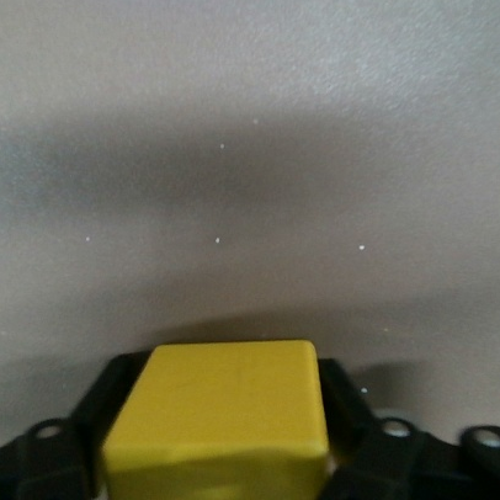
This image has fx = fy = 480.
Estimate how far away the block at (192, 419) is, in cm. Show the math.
True size ≈ 5.1 cm
Endpoints: (116, 419), (325, 419)
Size in the image = 325 − 116 = 209 px
Depth = focal length × true size / size in the image = 480 × 5.1 / 209 = 11.7 cm
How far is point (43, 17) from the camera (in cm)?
13.5
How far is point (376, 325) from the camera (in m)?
0.147
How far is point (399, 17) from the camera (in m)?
0.130
